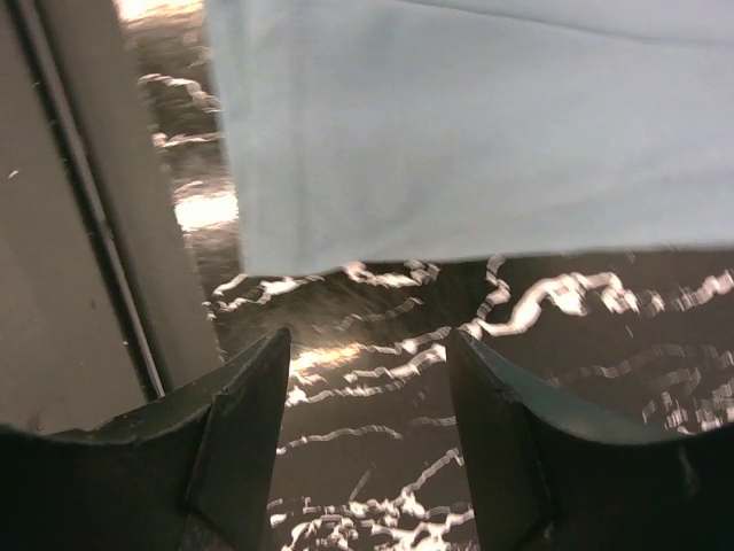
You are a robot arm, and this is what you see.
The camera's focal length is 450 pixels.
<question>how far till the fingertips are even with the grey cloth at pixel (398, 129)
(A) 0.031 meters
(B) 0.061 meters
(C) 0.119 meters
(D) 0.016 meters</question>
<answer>C</answer>
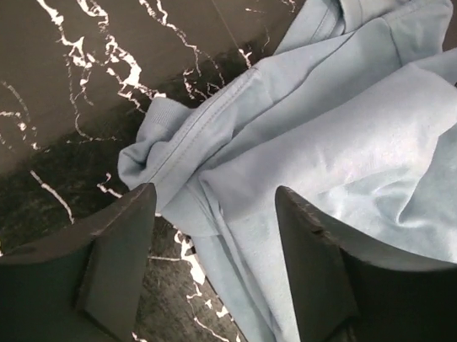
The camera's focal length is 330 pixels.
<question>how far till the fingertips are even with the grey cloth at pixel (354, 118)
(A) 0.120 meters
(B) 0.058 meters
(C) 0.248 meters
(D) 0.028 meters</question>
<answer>B</answer>
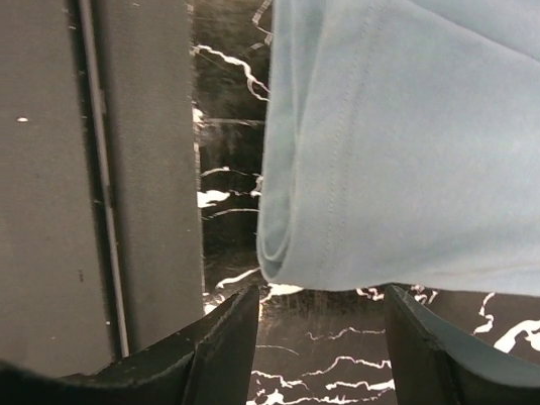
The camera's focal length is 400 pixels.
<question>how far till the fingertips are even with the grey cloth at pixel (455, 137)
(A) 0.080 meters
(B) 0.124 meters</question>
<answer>A</answer>
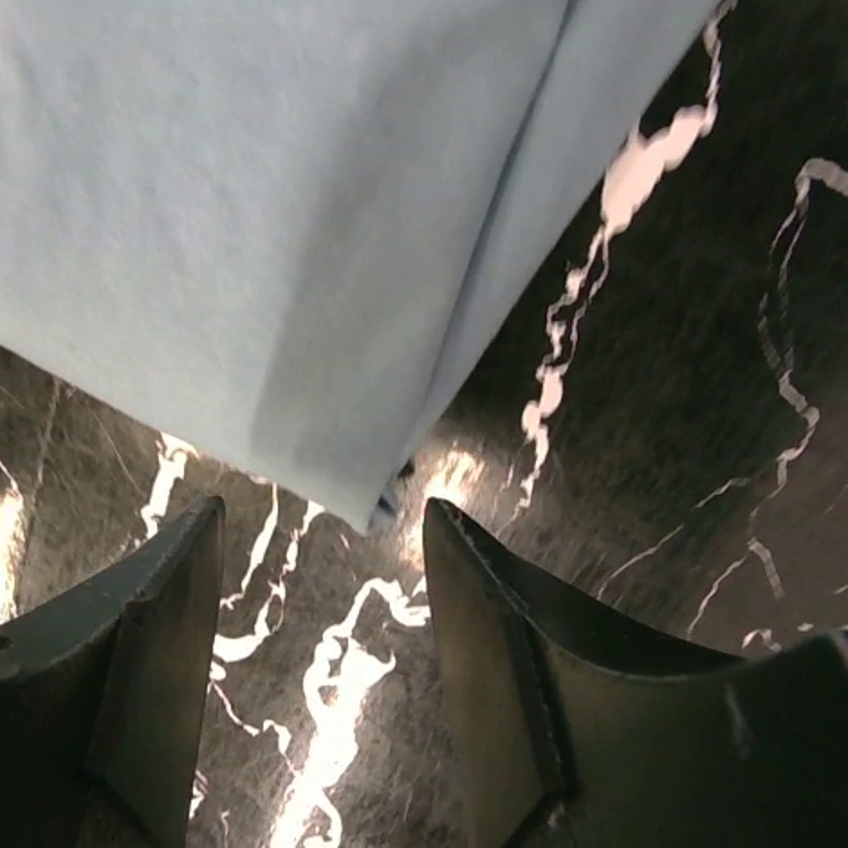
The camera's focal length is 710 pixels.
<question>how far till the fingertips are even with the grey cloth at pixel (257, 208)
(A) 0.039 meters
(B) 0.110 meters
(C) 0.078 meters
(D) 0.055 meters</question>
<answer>D</answer>
